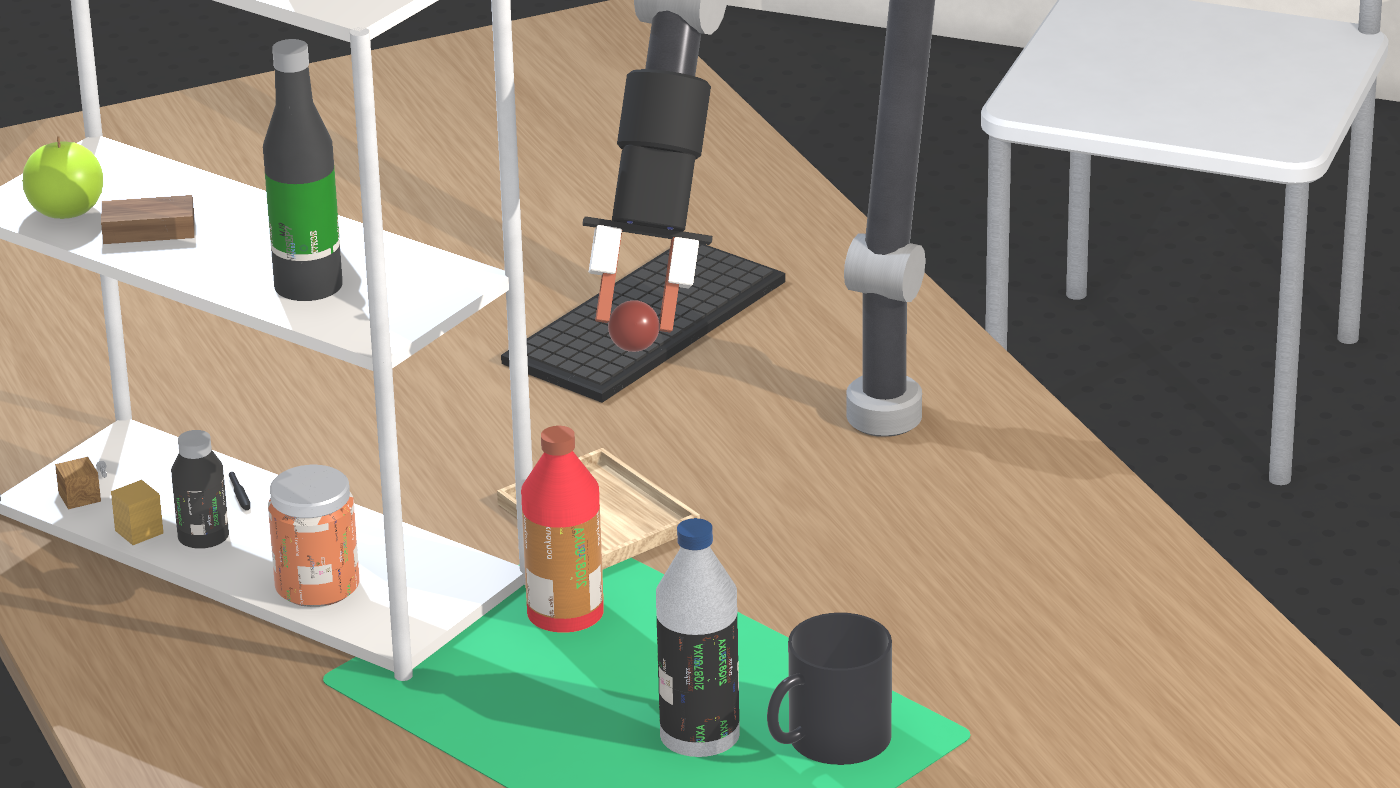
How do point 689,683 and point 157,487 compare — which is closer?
point 689,683

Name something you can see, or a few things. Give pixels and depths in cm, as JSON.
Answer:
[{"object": "keyboard", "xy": [700, 310], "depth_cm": 422.2}, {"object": "jar", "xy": [313, 536], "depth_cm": 372.8}]

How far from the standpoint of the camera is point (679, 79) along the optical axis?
11.312ft

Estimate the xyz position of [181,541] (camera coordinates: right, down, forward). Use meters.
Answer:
(-0.482, 0.137, 3.868)

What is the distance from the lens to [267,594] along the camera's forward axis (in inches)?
149.32

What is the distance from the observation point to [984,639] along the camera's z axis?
12.241ft

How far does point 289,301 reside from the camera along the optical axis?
3627 mm

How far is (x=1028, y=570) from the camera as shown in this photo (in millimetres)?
3827

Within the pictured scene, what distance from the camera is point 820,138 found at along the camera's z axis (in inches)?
242.21

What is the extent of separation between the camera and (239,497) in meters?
3.922

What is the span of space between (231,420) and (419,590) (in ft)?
1.275

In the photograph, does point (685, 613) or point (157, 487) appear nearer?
point (685, 613)

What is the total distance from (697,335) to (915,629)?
56.2 cm

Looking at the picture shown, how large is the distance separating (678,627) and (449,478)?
529 millimetres

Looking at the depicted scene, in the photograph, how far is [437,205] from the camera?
4465mm

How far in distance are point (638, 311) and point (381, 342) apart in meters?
0.229

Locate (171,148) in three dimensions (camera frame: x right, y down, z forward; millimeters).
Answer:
(-583, -271, 4592)

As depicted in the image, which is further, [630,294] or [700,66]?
[700,66]
